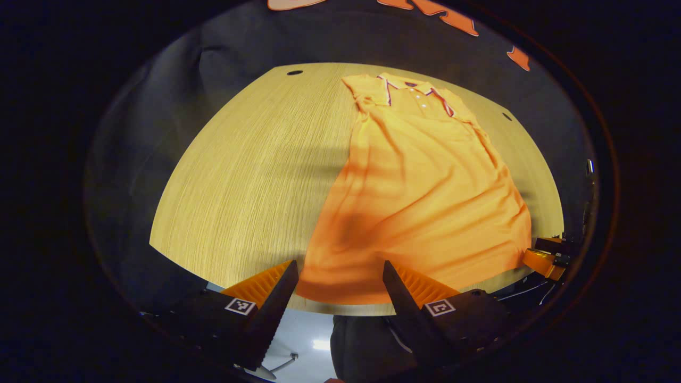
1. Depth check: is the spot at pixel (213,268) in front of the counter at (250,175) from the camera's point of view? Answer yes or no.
yes
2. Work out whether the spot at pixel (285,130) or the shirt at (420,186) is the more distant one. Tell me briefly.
That's the spot at pixel (285,130).
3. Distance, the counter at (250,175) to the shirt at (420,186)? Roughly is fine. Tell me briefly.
Roughly 22 centimeters in a straight line.
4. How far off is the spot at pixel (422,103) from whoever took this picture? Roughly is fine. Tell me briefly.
31 centimeters, roughly.
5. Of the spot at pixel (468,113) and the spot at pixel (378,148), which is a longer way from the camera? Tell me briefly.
The spot at pixel (468,113) is farther.
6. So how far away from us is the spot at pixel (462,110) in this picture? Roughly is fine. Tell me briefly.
I'd estimate 30 centimeters.
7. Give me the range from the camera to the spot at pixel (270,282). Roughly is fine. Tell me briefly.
It's 10 centimeters away.
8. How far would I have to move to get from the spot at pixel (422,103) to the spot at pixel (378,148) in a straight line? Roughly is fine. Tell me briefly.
Around 23 centimeters, point to point.
